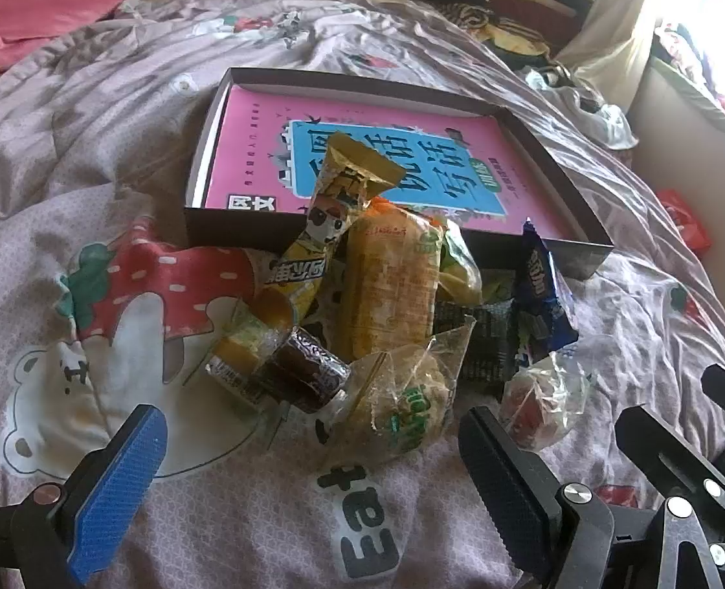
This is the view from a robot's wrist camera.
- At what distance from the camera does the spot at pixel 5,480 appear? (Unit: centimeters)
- 11.1 cm
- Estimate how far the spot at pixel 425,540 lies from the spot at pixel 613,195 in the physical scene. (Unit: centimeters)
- 38.9 cm
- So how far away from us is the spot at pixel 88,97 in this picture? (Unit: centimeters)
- 27.0 cm
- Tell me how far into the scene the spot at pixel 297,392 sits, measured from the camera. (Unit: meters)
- 0.144 m
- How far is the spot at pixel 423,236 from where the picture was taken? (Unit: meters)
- 0.192 m
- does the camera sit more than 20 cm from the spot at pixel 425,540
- No
